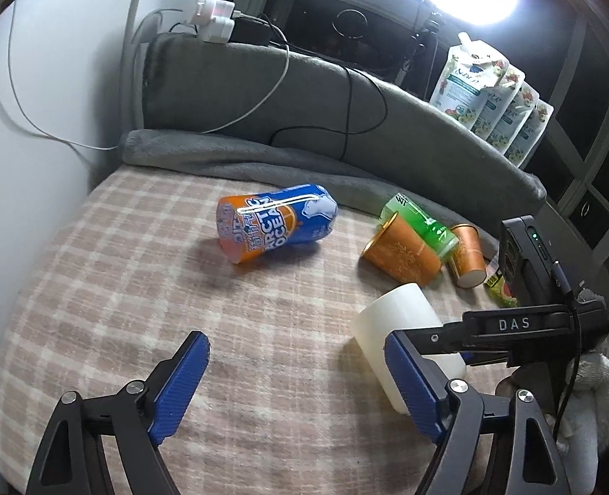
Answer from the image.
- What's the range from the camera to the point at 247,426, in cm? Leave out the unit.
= 14.8
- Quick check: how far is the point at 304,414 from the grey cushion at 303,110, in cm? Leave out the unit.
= 36.6
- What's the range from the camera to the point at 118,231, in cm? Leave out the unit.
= 23.2
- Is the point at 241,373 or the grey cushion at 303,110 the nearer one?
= point at 241,373
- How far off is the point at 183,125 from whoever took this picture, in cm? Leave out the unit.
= 34.5
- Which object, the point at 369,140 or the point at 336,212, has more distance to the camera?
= point at 369,140
